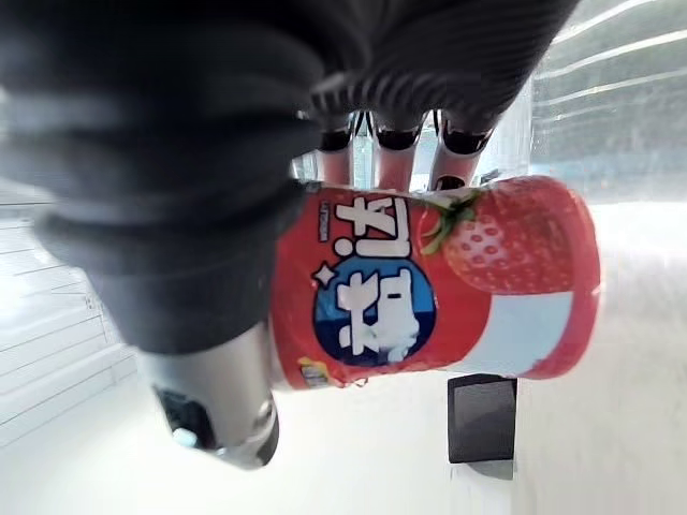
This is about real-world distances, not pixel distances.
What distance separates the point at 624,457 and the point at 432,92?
0.331 meters

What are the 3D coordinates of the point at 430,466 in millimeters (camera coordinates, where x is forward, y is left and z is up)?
(1216, -360, -733)

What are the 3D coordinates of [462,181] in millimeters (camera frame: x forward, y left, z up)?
(140, -55, 38)

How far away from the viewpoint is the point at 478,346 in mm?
90

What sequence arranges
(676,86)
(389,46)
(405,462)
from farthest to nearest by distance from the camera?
(405,462), (676,86), (389,46)

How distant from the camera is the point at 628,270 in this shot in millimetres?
242

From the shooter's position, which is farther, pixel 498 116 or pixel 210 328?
pixel 498 116

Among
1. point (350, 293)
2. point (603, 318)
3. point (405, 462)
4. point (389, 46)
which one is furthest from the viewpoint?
point (405, 462)

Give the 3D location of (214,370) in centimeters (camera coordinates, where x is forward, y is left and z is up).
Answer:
(6.8, 2.5, -2.1)

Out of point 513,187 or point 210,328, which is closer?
point 210,328

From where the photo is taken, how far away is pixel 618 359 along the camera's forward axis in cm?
25.8

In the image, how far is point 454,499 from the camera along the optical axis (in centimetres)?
109.7

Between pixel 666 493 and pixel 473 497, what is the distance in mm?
1120

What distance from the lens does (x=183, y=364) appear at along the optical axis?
0.216 feet

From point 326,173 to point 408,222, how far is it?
0.067 metres

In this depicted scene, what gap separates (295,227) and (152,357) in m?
0.045

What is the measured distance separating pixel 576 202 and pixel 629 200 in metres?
0.226

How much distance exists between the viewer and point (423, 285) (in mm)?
87

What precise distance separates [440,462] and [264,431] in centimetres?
140.2

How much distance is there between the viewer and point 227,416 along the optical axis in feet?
0.241

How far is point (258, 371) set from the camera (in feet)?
0.246

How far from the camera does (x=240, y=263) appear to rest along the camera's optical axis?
0.195 ft

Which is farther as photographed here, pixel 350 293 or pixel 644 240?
pixel 644 240
